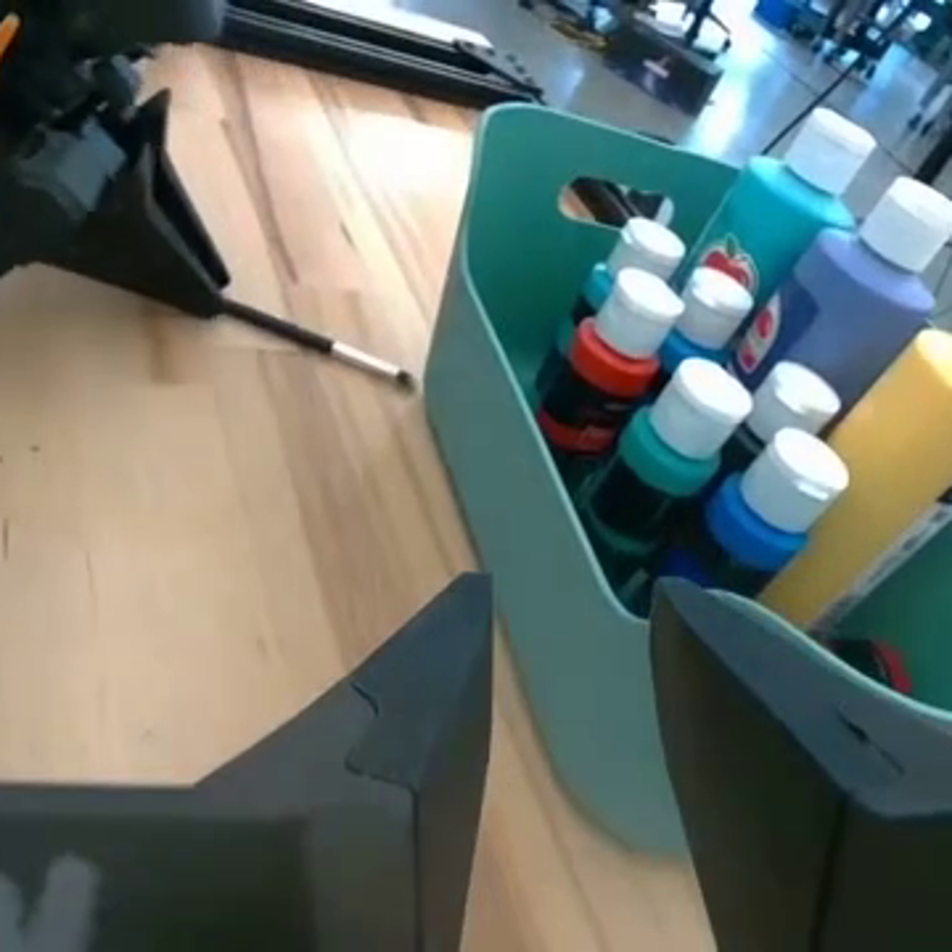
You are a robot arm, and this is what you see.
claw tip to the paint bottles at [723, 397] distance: 0.181 meters.
